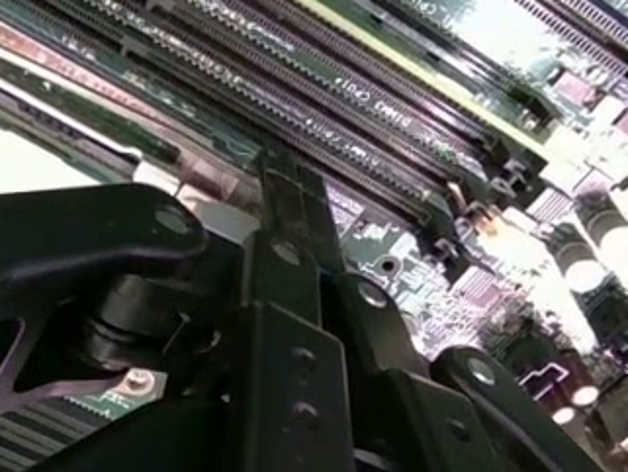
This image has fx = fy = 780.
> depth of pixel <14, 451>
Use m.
approximately 0.193 m
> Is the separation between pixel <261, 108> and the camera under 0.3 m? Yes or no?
yes
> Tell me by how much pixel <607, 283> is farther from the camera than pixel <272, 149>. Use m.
approximately 0.026 m
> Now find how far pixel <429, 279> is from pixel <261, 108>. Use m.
approximately 0.056 m
